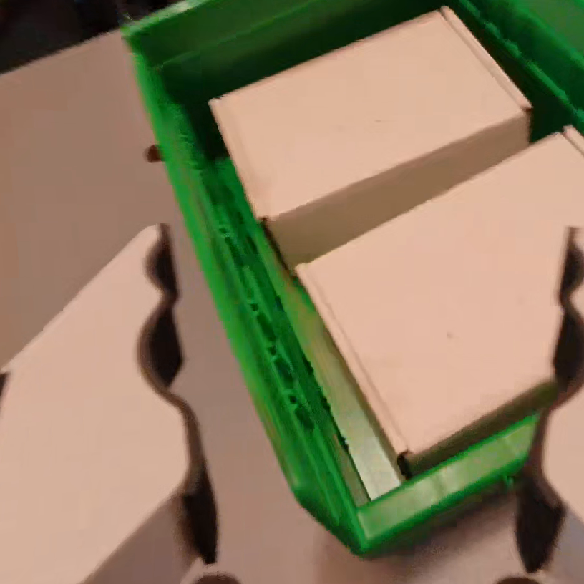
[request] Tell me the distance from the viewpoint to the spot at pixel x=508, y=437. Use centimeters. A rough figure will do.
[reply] 22 cm.
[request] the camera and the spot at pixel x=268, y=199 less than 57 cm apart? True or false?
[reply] True.
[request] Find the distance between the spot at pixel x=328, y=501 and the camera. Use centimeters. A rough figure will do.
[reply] 20 cm.
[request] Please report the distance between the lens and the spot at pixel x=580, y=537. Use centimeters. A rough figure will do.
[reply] 6 cm.
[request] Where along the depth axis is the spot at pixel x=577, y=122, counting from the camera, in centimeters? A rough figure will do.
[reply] 29 cm.
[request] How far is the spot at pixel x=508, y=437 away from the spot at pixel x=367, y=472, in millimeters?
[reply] 79 mm.
